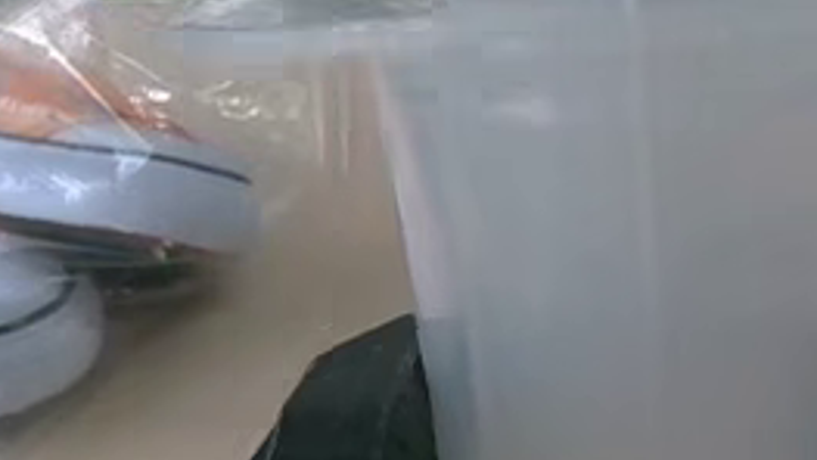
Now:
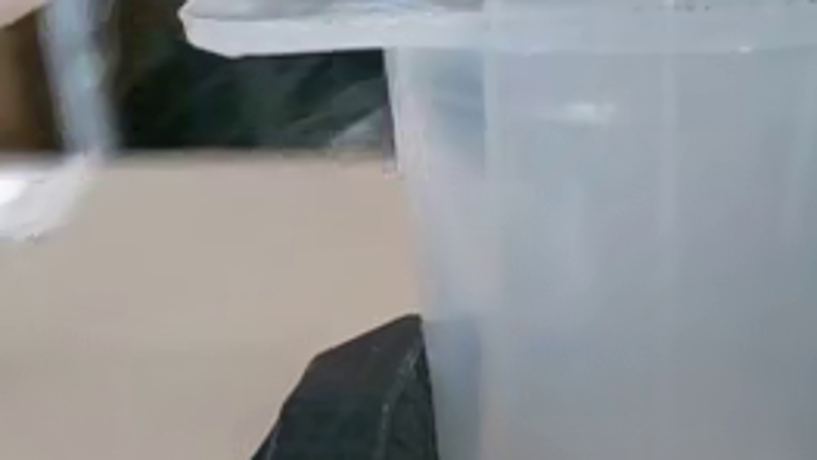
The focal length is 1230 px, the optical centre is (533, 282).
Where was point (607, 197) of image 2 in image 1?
moved
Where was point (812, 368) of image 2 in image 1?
moved
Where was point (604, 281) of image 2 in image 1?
moved
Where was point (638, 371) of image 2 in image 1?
moved
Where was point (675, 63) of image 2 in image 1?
moved
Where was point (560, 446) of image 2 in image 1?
moved
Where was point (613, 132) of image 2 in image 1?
moved
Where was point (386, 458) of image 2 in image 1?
on the gripper
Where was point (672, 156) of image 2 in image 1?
moved
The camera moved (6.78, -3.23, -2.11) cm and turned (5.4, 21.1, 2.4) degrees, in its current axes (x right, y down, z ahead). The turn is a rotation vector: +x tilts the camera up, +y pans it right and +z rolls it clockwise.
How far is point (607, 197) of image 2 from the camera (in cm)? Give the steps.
Same point in image 1: it moved, so can't triangulate
Depth by eye: about 7.7 cm
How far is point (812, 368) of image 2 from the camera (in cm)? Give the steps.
Same point in image 1: it moved, so can't triangulate
Depth by eye: about 8.1 cm
